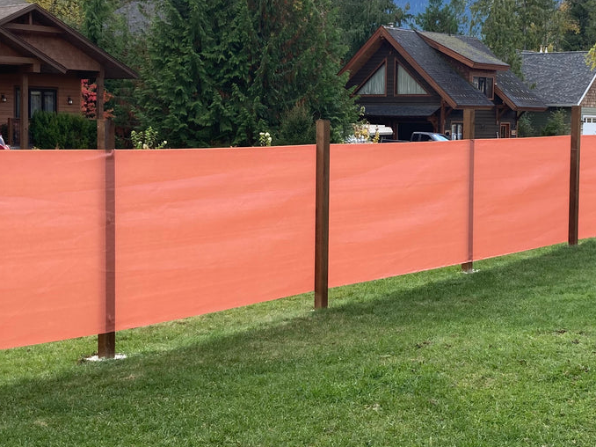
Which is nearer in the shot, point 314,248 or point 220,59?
point 314,248

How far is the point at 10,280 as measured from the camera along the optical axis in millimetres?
6522

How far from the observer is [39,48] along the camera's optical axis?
3392 centimetres

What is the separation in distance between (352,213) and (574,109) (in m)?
4.50

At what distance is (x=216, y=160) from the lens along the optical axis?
7677mm

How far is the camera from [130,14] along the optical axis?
54.4 m

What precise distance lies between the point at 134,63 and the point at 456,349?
3261 centimetres

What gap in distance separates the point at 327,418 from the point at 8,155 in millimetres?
2827

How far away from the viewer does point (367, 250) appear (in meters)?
9.22

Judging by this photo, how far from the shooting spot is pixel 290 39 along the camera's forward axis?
89.9ft

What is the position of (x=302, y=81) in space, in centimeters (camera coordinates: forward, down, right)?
(2762, -430, 17)

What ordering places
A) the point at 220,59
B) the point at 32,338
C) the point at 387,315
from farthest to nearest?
1. the point at 220,59
2. the point at 387,315
3. the point at 32,338

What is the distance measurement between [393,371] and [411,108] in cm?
4096

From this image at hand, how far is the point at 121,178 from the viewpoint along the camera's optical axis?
7.06m

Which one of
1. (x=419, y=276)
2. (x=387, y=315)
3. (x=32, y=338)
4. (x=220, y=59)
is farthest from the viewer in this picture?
(x=220, y=59)

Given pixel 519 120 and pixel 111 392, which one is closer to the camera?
pixel 111 392

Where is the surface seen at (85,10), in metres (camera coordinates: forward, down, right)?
(40.25, -9.22, -9.07)

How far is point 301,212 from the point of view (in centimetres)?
856

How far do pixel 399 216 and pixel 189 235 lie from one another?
2.78 metres

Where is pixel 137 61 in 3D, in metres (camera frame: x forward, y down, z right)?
(37.23, -6.51, -6.36)

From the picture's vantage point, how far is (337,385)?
20.5 feet

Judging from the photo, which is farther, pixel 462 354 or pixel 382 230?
pixel 382 230

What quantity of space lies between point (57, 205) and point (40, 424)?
1701 mm
